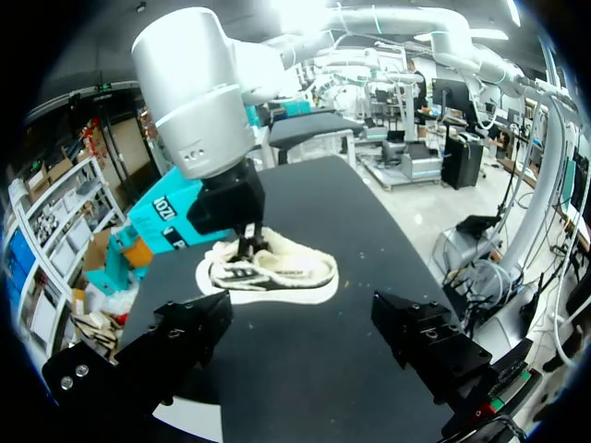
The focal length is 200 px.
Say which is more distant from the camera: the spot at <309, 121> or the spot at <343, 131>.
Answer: spot at <309, 121>
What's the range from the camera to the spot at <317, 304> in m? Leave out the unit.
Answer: 0.29
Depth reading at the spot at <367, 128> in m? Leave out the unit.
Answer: 2.84
